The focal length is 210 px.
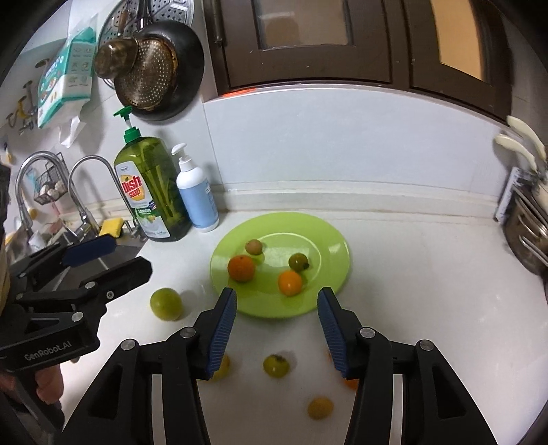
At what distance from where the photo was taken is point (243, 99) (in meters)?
0.32

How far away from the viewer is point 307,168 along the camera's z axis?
1.309ft

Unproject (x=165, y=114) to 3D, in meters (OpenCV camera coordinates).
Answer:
(-0.224, -0.243, 0.331)

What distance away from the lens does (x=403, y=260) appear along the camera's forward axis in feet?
1.02

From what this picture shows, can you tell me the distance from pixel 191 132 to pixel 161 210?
0.560 feet

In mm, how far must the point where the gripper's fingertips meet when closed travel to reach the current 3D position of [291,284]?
146

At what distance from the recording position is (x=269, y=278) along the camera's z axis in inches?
12.38

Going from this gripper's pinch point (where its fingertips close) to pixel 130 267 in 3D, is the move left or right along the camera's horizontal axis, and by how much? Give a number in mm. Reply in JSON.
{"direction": "left", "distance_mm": 94}

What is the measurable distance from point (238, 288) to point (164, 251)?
210mm

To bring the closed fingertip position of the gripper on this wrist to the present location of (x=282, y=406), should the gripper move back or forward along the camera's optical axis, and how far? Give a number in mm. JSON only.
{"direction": "forward", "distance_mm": 48}

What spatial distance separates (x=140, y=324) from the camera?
26.9 cm

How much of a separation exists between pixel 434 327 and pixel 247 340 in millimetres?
259

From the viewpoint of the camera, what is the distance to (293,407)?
176 mm

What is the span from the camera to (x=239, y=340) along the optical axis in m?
0.25

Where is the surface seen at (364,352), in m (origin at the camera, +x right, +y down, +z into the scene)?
(0.034, 0.046, 0.068)

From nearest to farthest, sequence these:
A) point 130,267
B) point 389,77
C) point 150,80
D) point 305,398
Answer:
point 130,267 → point 305,398 → point 150,80 → point 389,77

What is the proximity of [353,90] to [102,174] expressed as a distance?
27.76 inches

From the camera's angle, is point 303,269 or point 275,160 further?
point 275,160

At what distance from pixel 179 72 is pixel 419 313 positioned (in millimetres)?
540

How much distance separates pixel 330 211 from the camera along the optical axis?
434 millimetres

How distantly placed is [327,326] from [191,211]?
361 mm

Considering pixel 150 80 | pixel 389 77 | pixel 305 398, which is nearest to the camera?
pixel 305 398

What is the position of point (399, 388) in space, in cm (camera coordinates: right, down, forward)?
(14.3, 17.9, 16.6)

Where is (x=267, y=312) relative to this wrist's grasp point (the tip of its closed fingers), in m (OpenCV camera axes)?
(-0.013, 0.063, 0.129)

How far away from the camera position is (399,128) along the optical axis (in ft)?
1.00

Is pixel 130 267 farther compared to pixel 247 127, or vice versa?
pixel 247 127

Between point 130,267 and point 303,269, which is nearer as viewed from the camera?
point 130,267
